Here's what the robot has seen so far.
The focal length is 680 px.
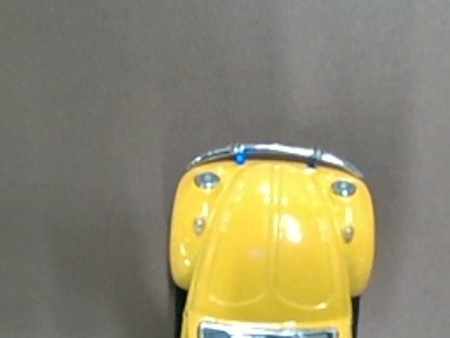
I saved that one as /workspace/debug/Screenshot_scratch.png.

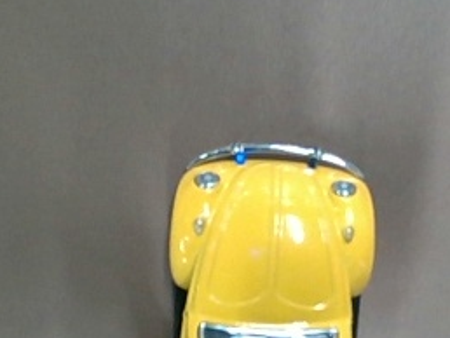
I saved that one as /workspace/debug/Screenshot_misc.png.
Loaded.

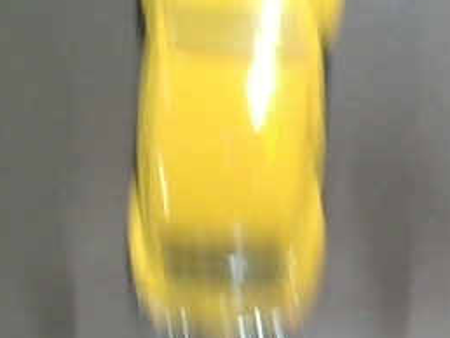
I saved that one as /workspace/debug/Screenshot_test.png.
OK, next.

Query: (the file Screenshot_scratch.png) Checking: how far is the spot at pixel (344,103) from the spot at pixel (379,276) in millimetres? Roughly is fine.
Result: 45
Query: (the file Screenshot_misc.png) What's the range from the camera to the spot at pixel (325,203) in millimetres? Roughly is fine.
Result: 148
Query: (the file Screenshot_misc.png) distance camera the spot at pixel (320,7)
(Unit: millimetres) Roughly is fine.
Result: 161
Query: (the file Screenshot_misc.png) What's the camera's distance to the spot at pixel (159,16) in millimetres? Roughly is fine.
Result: 164
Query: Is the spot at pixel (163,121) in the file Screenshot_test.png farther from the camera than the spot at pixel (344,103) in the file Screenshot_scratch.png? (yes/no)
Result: No.
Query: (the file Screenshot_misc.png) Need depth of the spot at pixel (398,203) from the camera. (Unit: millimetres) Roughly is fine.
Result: 166
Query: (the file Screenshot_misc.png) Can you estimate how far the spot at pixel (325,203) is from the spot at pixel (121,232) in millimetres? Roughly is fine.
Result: 53
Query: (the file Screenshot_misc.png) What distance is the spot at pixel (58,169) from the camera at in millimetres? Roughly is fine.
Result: 169
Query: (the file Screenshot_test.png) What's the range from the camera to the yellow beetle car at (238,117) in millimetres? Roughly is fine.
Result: 138
